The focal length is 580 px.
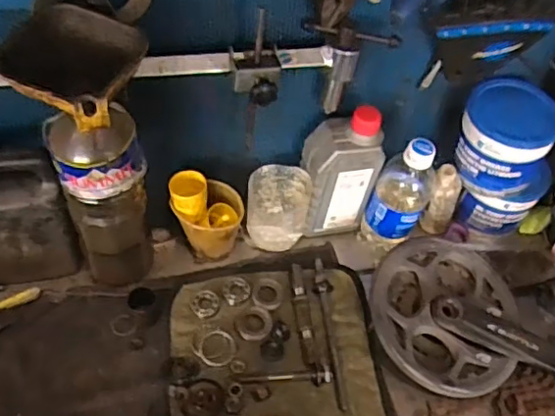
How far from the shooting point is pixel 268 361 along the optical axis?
2.031ft

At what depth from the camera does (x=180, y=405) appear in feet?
1.90

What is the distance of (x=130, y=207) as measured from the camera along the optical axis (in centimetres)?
56.9

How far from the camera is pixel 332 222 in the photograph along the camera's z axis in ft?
2.35

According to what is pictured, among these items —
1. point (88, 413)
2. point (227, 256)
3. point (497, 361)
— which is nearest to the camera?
point (88, 413)

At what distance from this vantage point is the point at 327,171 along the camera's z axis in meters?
0.63

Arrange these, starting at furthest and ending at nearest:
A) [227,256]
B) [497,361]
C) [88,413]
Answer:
[227,256] → [497,361] → [88,413]

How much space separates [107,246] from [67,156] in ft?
0.42

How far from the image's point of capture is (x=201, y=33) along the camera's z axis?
536mm

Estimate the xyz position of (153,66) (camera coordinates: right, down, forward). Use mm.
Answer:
(-111, -127, 525)

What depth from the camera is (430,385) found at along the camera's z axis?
0.60 m

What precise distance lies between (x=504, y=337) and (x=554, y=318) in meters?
0.11

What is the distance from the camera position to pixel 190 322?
2.089 ft

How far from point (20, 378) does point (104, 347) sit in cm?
8.6

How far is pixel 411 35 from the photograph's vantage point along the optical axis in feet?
1.97

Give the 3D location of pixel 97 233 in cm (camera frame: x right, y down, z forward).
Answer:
(-17.6, 2.4, 57.2)

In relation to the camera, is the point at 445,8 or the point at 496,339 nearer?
the point at 445,8

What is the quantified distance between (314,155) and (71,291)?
0.31 metres

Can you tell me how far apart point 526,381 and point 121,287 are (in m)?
0.46

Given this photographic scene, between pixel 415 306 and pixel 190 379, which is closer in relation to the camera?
pixel 190 379

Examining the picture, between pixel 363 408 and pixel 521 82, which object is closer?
pixel 363 408

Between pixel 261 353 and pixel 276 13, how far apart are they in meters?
0.35

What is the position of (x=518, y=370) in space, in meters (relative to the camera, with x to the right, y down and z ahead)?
(0.265, 0.179, 0.644)
